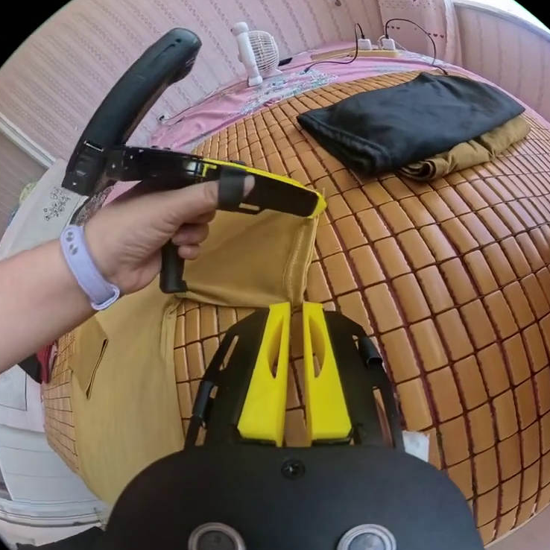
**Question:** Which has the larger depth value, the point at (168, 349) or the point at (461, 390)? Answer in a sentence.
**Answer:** Looking at the point at (168, 349) and the point at (461, 390), the one further back is the point at (168, 349).

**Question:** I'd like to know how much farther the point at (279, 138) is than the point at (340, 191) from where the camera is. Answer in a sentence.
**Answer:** The point at (279, 138) is more remote from the camera than the point at (340, 191) by 5.1 inches.

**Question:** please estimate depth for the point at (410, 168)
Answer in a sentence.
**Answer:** Relative to the camera, the point at (410, 168) sits at a depth of 8.0 inches.

